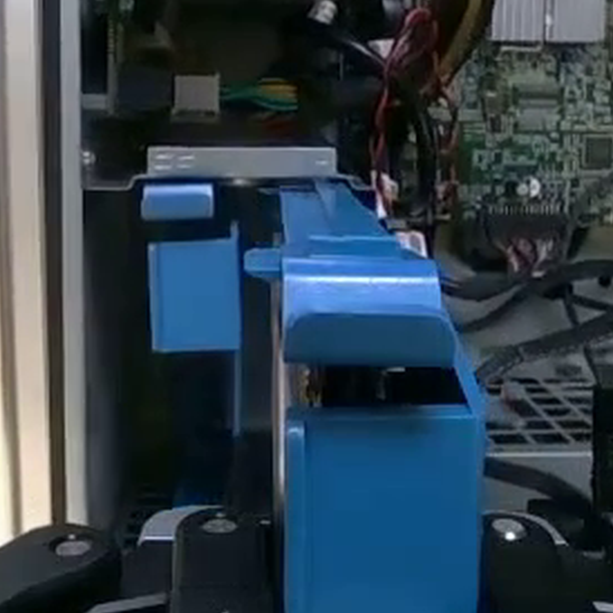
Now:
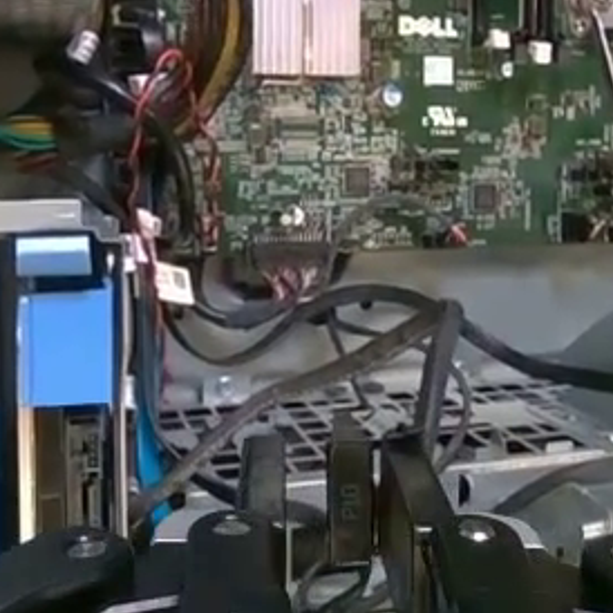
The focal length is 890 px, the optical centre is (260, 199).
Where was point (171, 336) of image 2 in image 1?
hidden
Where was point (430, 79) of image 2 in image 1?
out of view
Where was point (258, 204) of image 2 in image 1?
[492, 174]
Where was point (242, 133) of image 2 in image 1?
[478, 101]
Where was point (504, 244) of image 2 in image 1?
out of view
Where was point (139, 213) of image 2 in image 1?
[380, 175]
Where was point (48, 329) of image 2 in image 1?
hidden
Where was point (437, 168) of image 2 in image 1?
out of view
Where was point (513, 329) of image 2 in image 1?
out of view
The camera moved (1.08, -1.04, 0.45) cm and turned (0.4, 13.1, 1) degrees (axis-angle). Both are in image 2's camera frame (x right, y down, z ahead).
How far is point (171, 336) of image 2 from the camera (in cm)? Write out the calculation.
Match in image 1: hidden, so can't triangulate
Estimated depth ~ 35.7 cm
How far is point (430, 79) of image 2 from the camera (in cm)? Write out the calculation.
Match in image 1: out of view, so can't triangulate
Estimated depth ~ 36.6 cm
